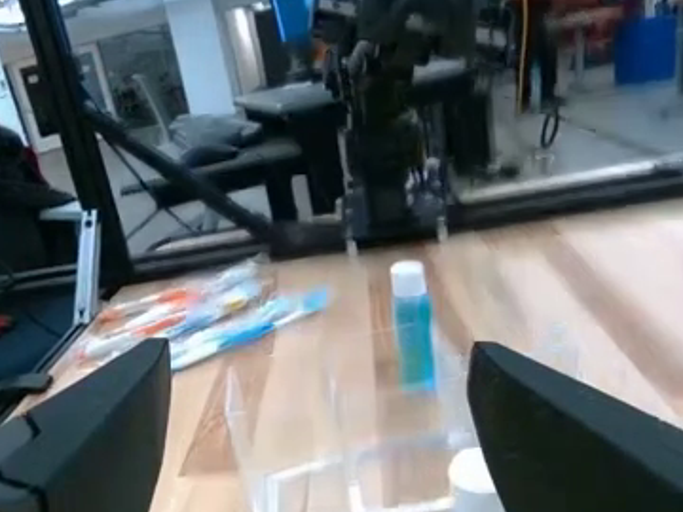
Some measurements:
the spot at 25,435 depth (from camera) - 0.065 m
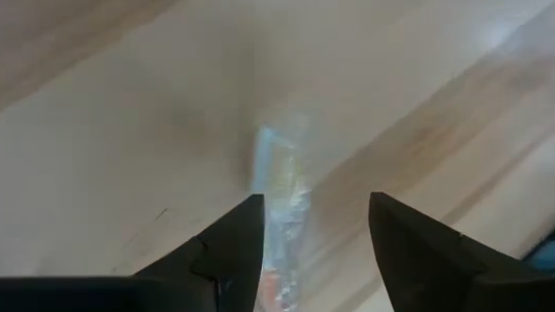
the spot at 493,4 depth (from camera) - 0.145 m
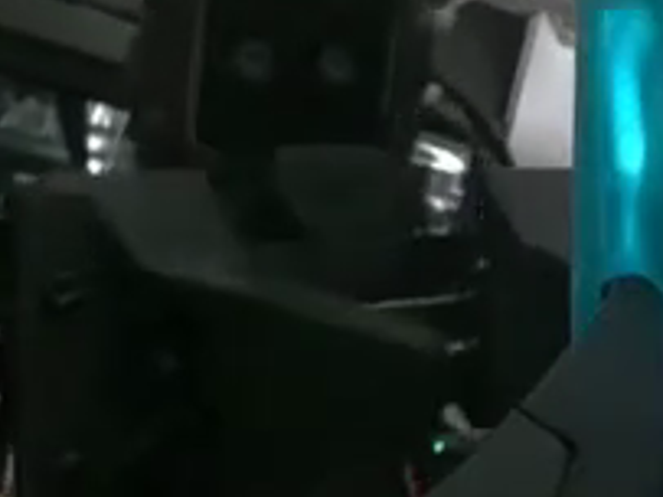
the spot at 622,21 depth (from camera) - 0.094 m
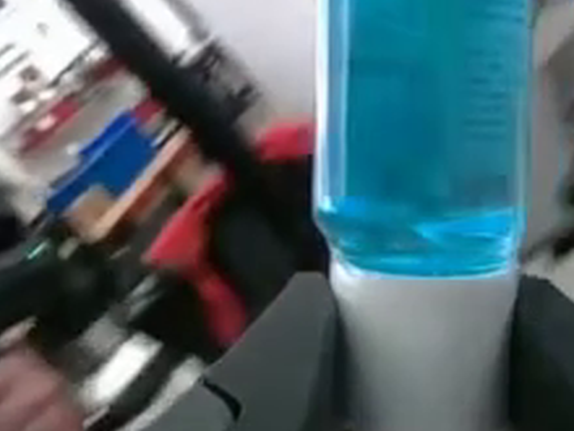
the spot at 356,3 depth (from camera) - 0.092 m
